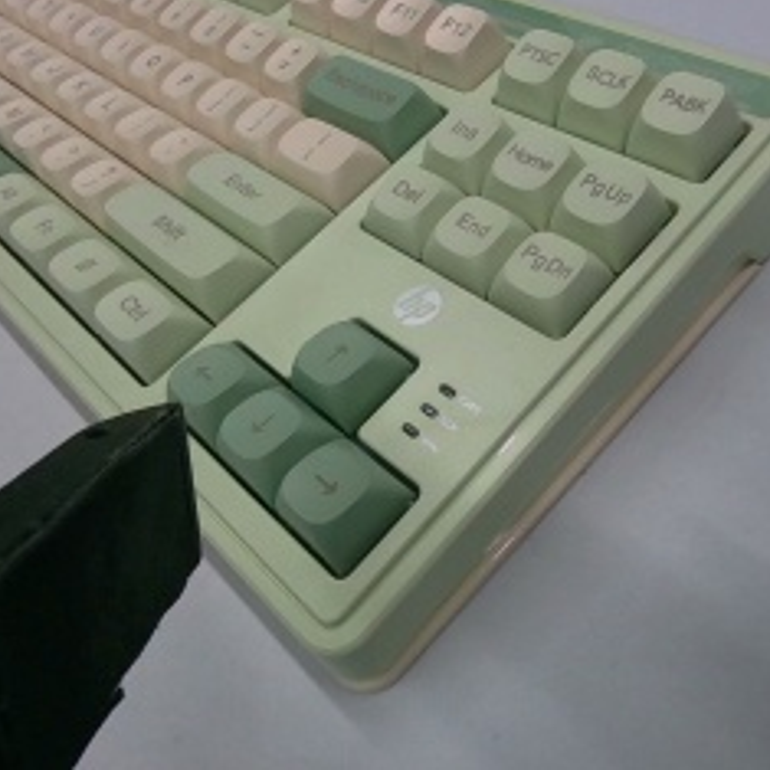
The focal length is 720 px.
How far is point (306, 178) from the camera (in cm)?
16.6
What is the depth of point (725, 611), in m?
0.12
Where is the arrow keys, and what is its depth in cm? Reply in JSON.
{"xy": [289, 430], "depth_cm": 12.6}
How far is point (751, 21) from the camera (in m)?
0.22
